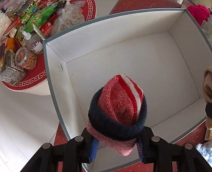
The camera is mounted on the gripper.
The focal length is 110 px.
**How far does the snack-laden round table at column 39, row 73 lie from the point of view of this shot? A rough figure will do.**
It's about 45 cm away.

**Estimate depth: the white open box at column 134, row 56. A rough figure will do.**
Roughly 23 cm.

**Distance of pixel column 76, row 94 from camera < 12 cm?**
no

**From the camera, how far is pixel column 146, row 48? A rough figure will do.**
Looks like 24 cm.

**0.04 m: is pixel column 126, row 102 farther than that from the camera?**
yes

